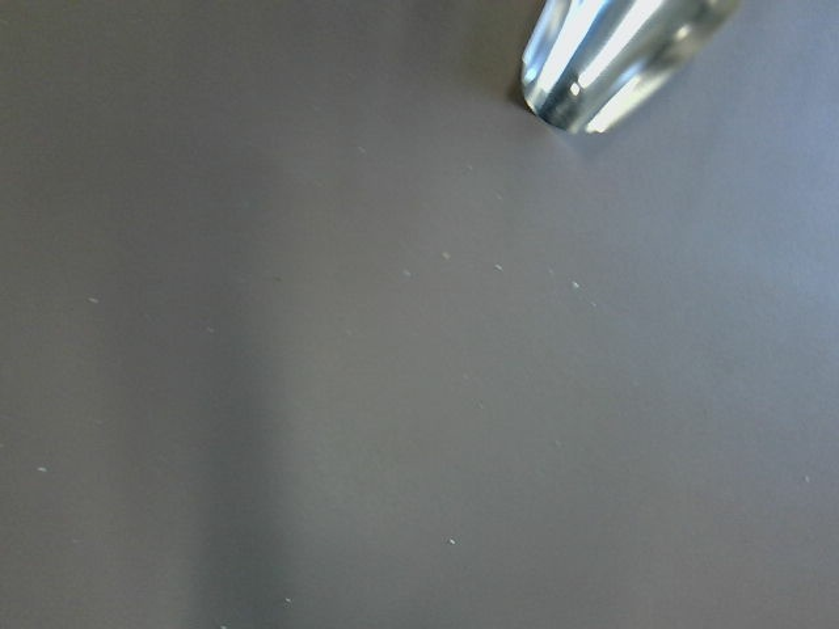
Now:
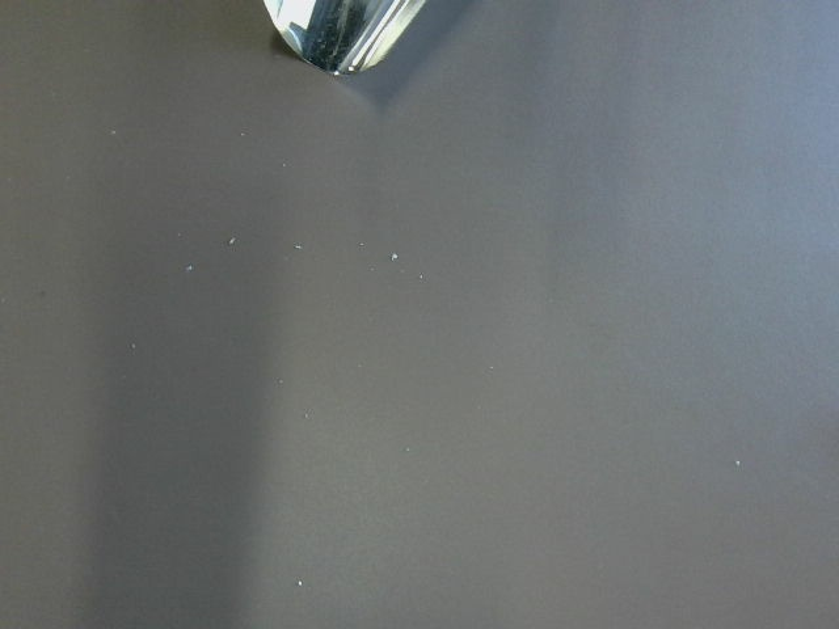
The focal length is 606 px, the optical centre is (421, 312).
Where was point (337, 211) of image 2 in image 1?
[535, 243]
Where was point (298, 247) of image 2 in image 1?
[497, 269]
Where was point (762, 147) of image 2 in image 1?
out of view
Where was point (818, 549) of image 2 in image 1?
out of view
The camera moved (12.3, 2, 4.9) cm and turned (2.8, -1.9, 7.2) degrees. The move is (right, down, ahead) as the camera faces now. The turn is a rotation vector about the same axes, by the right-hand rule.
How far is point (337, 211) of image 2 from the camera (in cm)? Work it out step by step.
Same point in image 1: (535, 243)
Lens distortion: small
With the camera's turn undone = (535, 243) rotated by (-2.8, 1.9, -7.2) degrees = (548, 257)
Parallax in x = 548 - 337 = 211 px
Pixels from centre = 548 - 421 = 127 px
Depth = (focal length * move right - pixels from centre * move ahead) / parallax = (606 * 12.3 - 127 * 4.9) / 211 = (7453.8 - 622.3) / 211 = 6831.5 / 211 = 32.4 cm
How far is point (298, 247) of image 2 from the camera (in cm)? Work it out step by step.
Same point in image 1: (497, 269)
Lens distortion: small
With the camera's turn undone = (497, 269) rotated by (-2.8, 1.9, -7.2) degrees = (513, 288)
Parallax in x = 513 - 298 = 215 px
Pixels from centre = 513 - 421 = 92 px
Depth = (focal length * move right - pixels from centre * move ahead) / parallax = (606 * 12.3 - 92 * 4.9) / 215 = (7453.8 - 450.8) / 215 = 7003 / 215 = 32.6 cm
